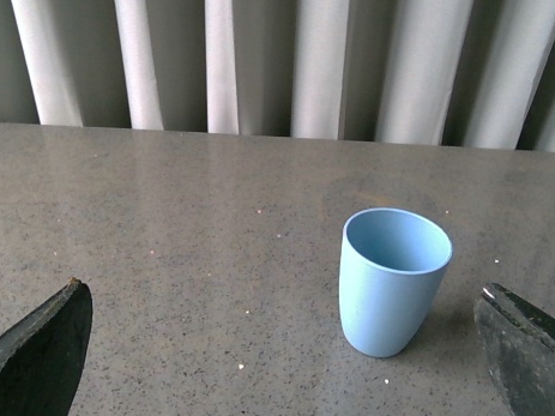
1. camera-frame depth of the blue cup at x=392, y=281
333 mm
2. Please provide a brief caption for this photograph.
A light blue cup between gripper fingers
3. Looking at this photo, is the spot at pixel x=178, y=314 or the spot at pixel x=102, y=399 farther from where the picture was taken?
the spot at pixel x=178, y=314
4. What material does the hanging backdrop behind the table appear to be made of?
Fabric
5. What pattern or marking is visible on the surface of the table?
Small scattered speckles
